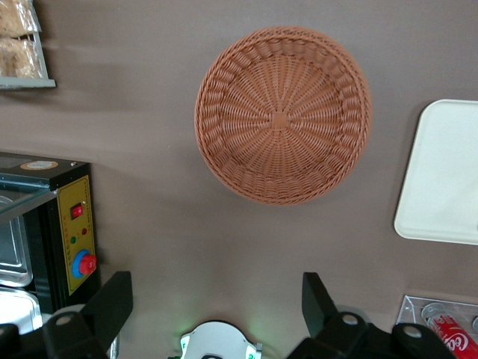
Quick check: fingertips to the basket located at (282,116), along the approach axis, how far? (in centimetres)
38.6 cm
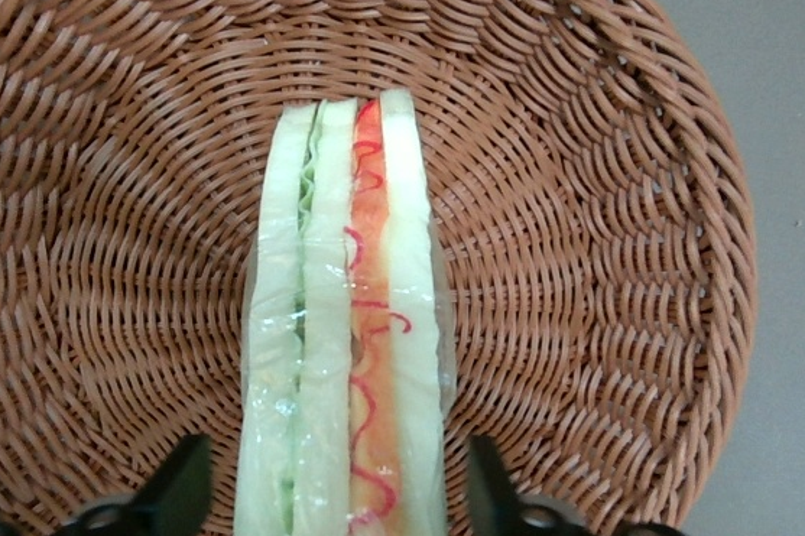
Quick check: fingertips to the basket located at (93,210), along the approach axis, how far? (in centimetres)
7.1 cm
